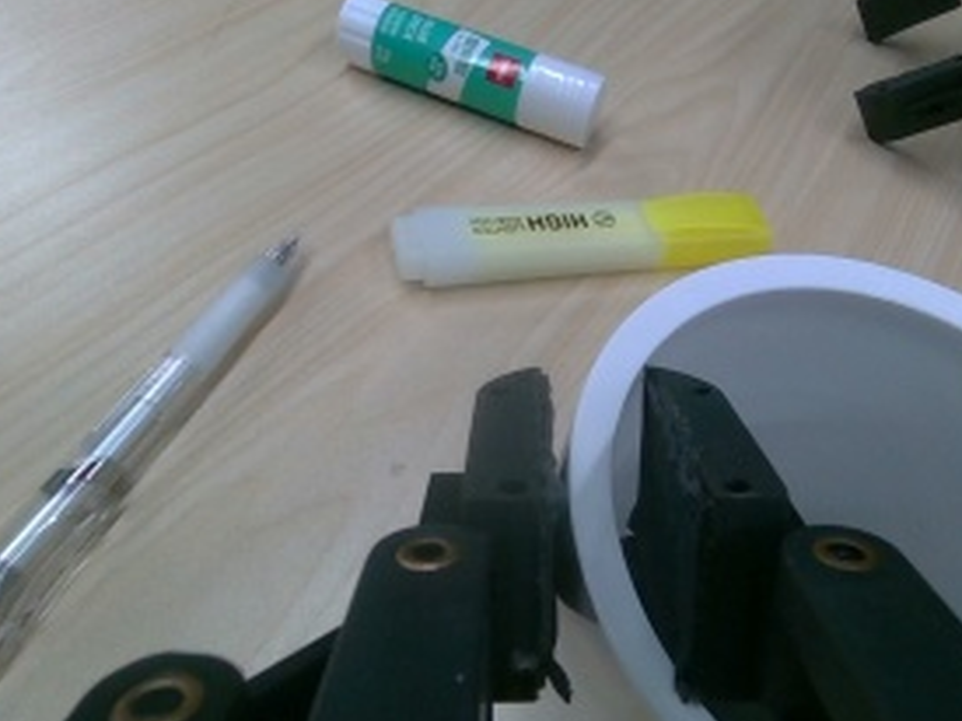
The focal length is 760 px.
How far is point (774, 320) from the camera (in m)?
0.115
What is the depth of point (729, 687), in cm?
7.5
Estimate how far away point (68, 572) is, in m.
0.163
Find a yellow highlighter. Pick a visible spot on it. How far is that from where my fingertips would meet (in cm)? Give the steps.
Where the fingertips would meet: at (590, 428), depth ≈ 11.2 cm
Yellow highlighter: at (463, 246), depth ≈ 22.0 cm
Forward = object depth - fingertip depth = 22.0 - 11.2 = 10.8 cm
Right of the fingertips ≈ -2.6 cm
Down from the fingertips ≈ -4.6 cm
Total distance = √(forward² + right² + down²) = √(10.8² + (-2.6)² + (-4.6)²) = 12.0 cm
